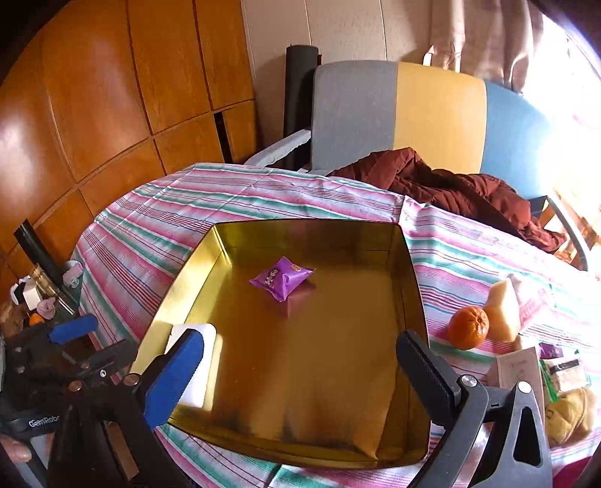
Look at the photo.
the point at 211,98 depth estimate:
907 mm
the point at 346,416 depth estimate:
178 mm
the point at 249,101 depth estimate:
1136 mm
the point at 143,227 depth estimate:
476 mm
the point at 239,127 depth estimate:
1139 mm
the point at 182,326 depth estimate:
245 mm
